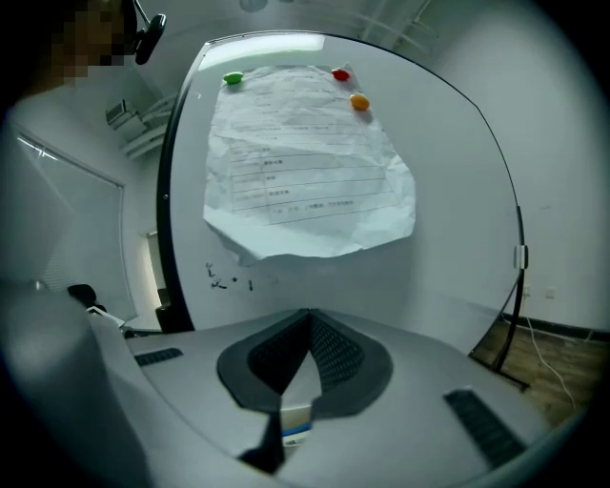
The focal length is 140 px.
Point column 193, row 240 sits 13 centimetres from the camera.
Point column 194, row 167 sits 13 centimetres from the camera.
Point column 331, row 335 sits 8 centimetres from the camera.
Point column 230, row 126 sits 13 centimetres from the camera.
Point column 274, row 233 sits 11 centimetres from the camera.
